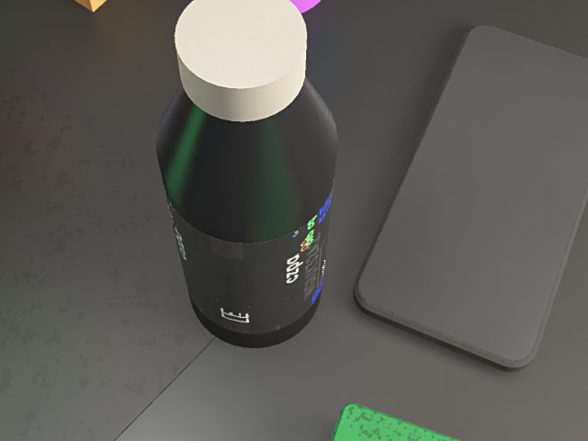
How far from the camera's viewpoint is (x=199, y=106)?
0.209 m

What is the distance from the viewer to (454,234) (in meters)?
0.334

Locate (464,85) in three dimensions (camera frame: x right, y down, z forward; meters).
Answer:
(0.069, -0.055, 0.365)

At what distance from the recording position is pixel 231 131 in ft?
0.701

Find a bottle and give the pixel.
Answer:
(248, 170)

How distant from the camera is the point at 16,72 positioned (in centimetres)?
37.4

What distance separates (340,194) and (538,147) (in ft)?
0.263

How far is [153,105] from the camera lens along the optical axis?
0.369m

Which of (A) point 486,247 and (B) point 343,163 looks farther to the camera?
(B) point 343,163

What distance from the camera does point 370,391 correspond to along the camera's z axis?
31.4 cm

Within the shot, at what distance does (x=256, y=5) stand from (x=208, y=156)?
3.9 cm

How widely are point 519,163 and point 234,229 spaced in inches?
6.09

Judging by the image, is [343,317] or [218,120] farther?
[343,317]

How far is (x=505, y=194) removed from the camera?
0.342 m

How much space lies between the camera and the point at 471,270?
32.7 cm

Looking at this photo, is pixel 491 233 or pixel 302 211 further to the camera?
pixel 491 233

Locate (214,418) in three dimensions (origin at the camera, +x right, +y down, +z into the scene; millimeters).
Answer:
(-27, 68, 309)

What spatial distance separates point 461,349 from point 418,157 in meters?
0.078
